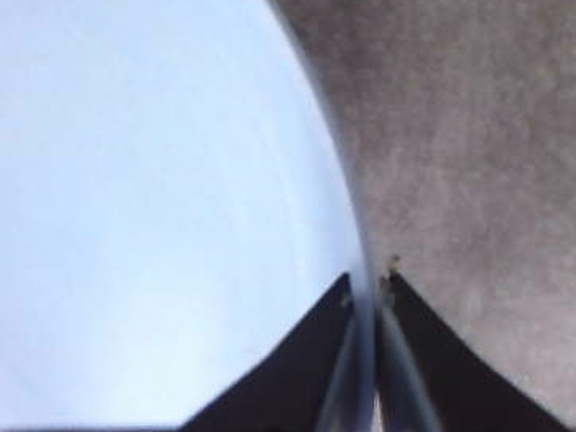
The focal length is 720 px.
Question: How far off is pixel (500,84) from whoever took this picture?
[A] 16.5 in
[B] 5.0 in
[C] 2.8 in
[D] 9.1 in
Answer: [D] 9.1 in

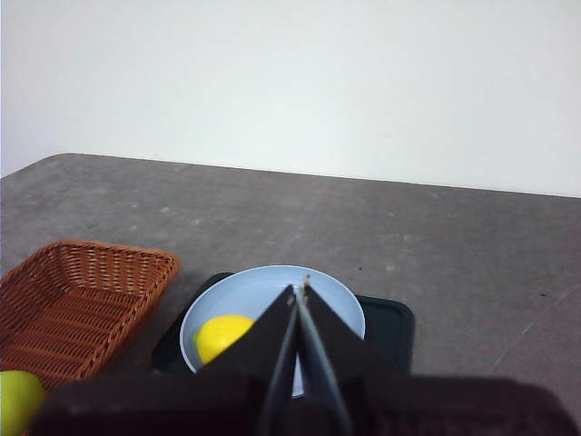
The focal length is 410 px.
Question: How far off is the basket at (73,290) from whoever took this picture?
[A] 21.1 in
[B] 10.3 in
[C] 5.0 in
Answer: [A] 21.1 in

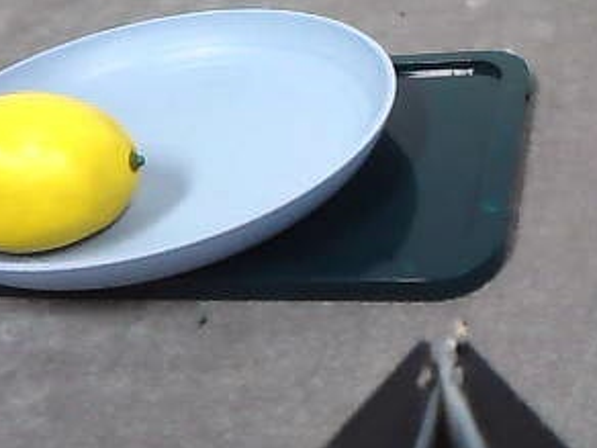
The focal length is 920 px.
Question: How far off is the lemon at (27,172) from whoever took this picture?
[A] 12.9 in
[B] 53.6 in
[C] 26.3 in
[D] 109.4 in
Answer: [A] 12.9 in

